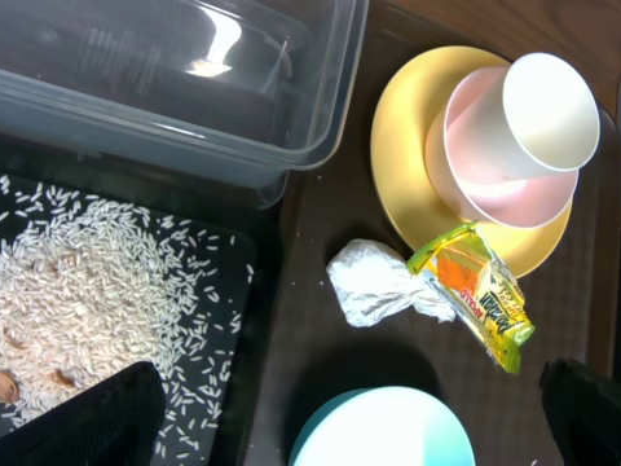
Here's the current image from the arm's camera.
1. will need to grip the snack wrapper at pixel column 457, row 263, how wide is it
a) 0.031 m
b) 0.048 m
b) 0.048 m
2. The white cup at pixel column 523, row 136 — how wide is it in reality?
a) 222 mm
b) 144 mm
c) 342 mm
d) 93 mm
d) 93 mm
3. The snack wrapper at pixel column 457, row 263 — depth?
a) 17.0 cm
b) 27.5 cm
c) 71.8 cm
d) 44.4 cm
b) 27.5 cm
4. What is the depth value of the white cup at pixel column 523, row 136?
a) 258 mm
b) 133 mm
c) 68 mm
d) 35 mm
a) 258 mm
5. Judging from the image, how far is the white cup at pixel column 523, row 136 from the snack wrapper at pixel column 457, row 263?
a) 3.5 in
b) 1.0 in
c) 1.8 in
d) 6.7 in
a) 3.5 in
